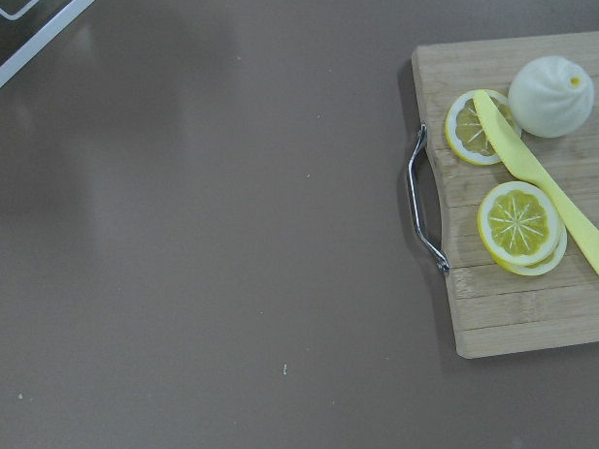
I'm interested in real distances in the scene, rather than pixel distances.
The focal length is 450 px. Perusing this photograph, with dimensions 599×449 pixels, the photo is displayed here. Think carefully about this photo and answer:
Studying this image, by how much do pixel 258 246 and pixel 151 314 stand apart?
0.295 ft

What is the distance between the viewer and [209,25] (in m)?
0.358

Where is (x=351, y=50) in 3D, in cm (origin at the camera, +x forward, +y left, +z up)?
(35.9, -4.2, 13.8)

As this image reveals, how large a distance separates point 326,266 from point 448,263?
8.8 centimetres

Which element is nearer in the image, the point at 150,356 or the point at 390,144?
the point at 150,356

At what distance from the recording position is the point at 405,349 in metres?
0.327

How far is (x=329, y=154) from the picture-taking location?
346 mm

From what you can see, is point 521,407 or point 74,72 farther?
point 74,72

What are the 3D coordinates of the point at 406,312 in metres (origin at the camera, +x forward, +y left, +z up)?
(0.331, -0.079, -0.065)

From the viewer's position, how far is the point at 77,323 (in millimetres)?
320

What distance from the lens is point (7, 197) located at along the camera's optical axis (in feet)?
1.086

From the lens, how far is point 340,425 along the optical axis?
0.317 meters

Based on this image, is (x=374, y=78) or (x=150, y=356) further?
(x=374, y=78)

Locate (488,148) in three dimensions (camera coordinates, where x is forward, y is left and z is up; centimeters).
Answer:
(33.2, -13.9, 5.6)

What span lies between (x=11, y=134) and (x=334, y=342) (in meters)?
0.285

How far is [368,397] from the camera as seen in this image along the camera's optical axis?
321mm

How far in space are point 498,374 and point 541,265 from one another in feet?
0.282

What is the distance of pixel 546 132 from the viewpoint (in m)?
0.325

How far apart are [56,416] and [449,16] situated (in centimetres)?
42.2

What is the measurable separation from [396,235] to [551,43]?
0.656 feet

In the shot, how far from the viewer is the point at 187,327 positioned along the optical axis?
0.323 metres
